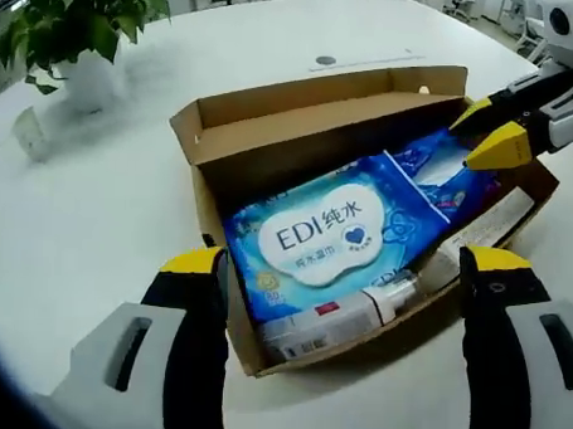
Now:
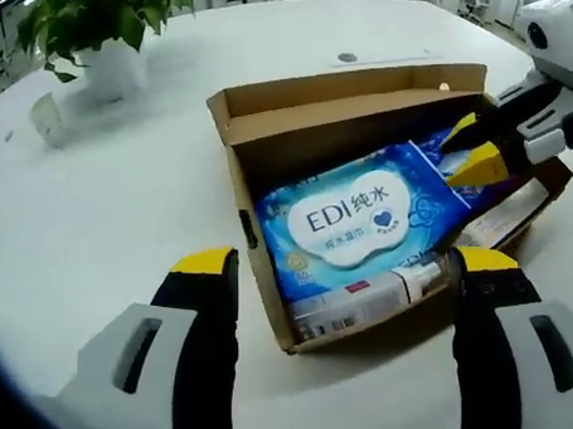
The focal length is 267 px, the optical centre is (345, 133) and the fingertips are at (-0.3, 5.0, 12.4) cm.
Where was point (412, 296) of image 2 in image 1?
[384, 317]
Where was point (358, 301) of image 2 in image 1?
[327, 323]
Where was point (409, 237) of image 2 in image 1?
[383, 253]
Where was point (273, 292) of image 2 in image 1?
[242, 315]
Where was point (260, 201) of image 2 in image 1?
[229, 219]
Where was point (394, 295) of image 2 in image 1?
[365, 317]
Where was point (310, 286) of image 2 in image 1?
[280, 306]
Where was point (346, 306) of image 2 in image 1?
[316, 328]
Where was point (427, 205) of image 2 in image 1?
[402, 220]
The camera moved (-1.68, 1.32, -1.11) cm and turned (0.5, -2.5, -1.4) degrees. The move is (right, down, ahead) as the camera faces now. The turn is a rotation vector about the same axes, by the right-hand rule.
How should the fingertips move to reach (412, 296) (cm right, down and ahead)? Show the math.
Match in image 1: (384, 317)
Lens distortion: too large to triangulate
Estimated depth ≈ 15.9 cm
Right of the camera ≈ 4.7 cm
Down from the camera ≈ 11.6 cm
Offset = (right, down, depth) − fingertips = (4.7, 11.6, 15.9) − (-0.3, 5.0, 12.4) = (5.0, 6.6, 3.5) cm
Would the fingertips close on that exact spot? no
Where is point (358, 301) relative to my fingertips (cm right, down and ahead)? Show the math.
Match in image 1: (327, 323)
Lens distortion: too large to triangulate
Estimated depth ≈ 14.9 cm
Right of the camera ≈ 0.8 cm
Down from the camera ≈ 11.0 cm
Offset = (right, down, depth) − fingertips = (0.8, 11.0, 14.9) − (-0.3, 5.0, 12.4) = (1.1, 6.0, 2.5) cm
Would the fingertips close on that exact spot? no
